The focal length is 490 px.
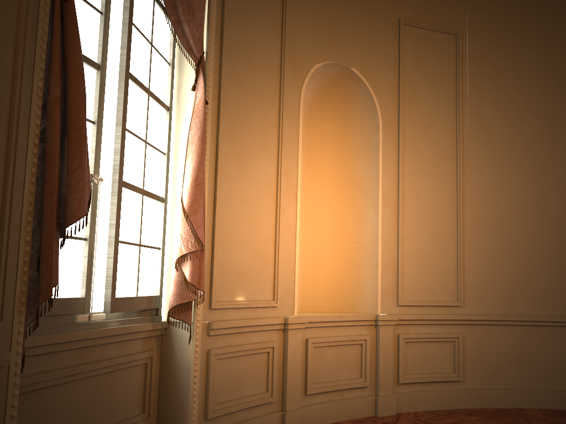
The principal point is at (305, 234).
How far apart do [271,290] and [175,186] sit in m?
1.07

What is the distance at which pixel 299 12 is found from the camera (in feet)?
13.6

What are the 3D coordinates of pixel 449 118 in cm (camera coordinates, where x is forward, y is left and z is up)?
(495, -145, 117)

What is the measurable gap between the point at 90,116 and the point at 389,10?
3333 mm

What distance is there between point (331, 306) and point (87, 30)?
3.07m

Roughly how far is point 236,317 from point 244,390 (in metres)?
0.53

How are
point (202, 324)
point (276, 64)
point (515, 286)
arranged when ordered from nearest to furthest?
point (202, 324)
point (276, 64)
point (515, 286)

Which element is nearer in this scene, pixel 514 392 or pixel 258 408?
pixel 258 408

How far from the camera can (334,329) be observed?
4.20m

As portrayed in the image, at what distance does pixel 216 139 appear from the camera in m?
3.36

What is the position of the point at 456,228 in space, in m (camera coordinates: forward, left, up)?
(4.85, -1.49, 0.06)

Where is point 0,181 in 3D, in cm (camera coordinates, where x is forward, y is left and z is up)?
(175, 109, 19)

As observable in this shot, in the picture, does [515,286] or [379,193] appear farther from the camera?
[515,286]

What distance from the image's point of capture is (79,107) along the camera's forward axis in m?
2.02

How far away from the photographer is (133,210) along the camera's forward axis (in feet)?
9.31

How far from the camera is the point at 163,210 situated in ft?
10.6

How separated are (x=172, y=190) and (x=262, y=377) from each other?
1516 mm

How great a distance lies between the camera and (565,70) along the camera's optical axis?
16.7ft

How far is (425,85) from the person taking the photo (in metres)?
4.90

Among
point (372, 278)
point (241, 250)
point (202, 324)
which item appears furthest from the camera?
point (372, 278)

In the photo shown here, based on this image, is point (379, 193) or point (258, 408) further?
point (379, 193)

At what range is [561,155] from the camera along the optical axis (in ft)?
16.4

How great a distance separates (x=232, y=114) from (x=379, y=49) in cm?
196
